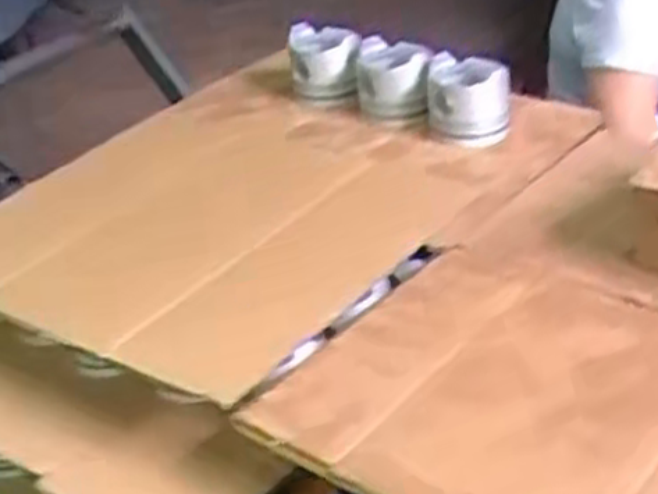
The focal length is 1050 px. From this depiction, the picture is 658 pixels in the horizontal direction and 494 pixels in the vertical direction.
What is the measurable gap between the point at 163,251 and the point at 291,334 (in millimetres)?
249

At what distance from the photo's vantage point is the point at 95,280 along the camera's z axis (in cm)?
122.9

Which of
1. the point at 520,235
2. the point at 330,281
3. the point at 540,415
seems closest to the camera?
the point at 540,415

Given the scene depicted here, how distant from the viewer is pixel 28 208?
1.10 m

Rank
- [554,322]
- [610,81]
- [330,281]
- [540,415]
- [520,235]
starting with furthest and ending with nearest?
[610,81] → [330,281] → [520,235] → [554,322] → [540,415]

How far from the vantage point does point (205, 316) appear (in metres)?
1.01

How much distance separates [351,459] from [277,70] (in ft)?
2.31

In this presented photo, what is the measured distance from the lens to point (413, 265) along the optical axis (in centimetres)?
98.5

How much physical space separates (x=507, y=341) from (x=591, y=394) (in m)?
0.10

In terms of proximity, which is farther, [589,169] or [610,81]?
[610,81]

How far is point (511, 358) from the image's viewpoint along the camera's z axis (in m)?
0.86

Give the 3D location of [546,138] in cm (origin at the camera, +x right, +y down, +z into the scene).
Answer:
(24.1, -12.1, 115.3)

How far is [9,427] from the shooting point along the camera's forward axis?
0.99 m

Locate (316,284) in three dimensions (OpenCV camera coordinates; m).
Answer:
(-0.013, 0.039, 1.086)

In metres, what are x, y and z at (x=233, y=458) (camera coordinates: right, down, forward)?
(-0.086, 0.190, 0.944)

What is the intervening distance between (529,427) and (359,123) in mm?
547

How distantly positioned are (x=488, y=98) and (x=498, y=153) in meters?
0.07

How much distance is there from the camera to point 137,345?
3.177ft

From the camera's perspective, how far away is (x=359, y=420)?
82.2cm

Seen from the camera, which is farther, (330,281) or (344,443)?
(330,281)

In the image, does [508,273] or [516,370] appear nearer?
[516,370]

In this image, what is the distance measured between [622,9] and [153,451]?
73.8 centimetres

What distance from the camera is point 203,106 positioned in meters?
1.26
